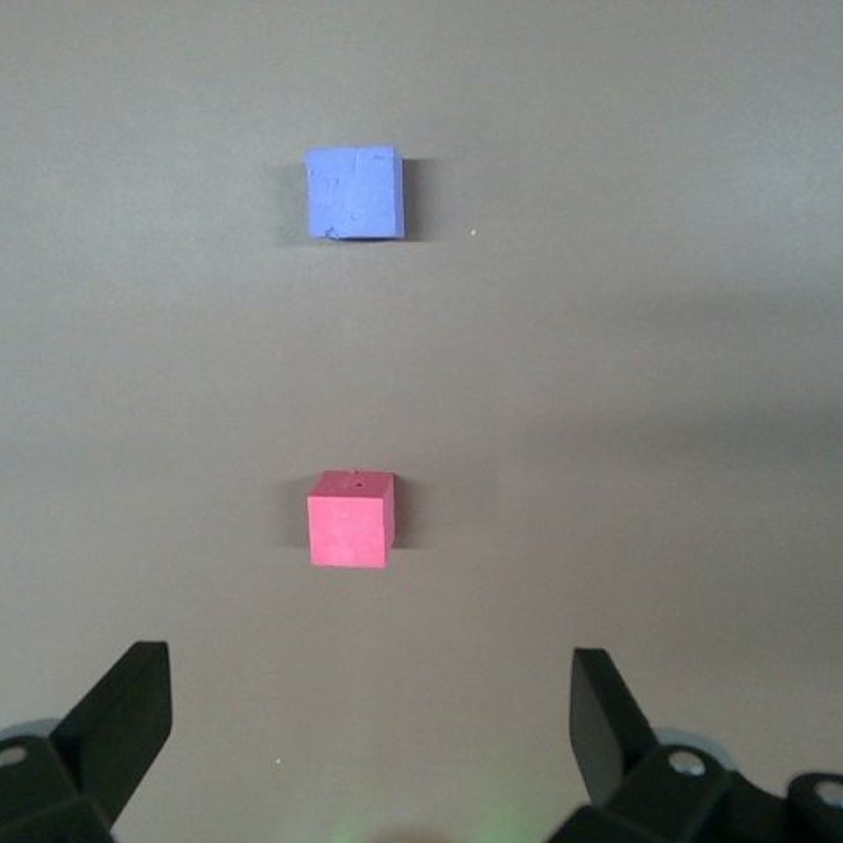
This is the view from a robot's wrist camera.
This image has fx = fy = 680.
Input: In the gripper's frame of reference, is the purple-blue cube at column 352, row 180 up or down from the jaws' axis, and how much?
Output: Up: 205 mm.
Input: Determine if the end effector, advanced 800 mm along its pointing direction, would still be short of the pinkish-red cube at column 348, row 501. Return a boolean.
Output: False
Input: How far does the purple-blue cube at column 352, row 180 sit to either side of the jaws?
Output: Left: 33 mm.
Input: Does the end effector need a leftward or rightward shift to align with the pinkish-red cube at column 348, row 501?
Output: Left.
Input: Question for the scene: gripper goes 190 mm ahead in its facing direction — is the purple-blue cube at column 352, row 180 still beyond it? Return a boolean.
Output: True
